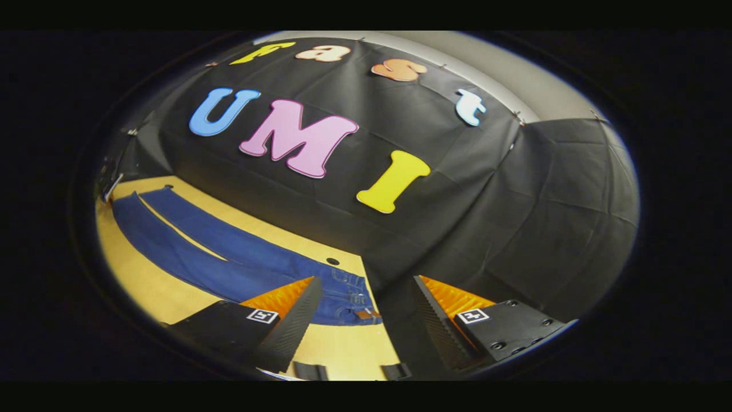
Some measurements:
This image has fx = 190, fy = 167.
(1) How far does the spot at (390, 262) lie from the point of view of this shot?
A: 1.356 metres
B: 0.767 metres
C: 0.245 metres
D: 0.434 metres
Solution: B: 0.767 metres
(2) Does the spot at (319, 173) lie farther from the camera than the spot at (409, 275)?
A: Yes
B: No
Solution: B: No
(3) I need to know which of the spot at (432, 102) and the spot at (401, 248) is farther from the camera.
A: the spot at (401, 248)
B: the spot at (432, 102)
Solution: A: the spot at (401, 248)
(4) is the camera less than 1 metre away from the spot at (461, 158)
A: Yes
B: No
Solution: A: Yes
(5) What distance separates the spot at (483, 159) from the camera?
A: 0.359 metres
B: 0.203 metres
C: 0.634 metres
D: 1.120 metres
Solution: C: 0.634 metres
(6) Let me check the distance from the spot at (401, 248) to the spot at (432, 102).
A: 1.078 metres
B: 0.680 metres
Solution: B: 0.680 metres
